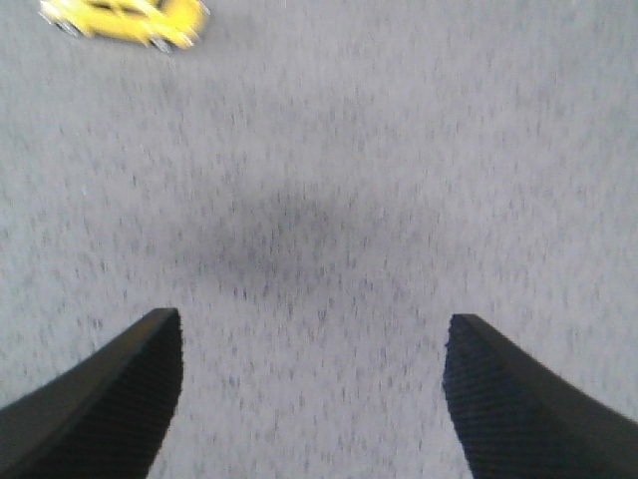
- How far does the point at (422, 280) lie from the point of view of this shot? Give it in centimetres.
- 30.1 cm
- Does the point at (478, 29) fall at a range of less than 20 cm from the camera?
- No
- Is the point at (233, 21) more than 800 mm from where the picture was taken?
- No
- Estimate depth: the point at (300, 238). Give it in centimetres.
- 30.7 cm
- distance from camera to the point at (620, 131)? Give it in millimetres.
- 346 mm
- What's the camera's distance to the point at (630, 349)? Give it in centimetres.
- 29.3 cm
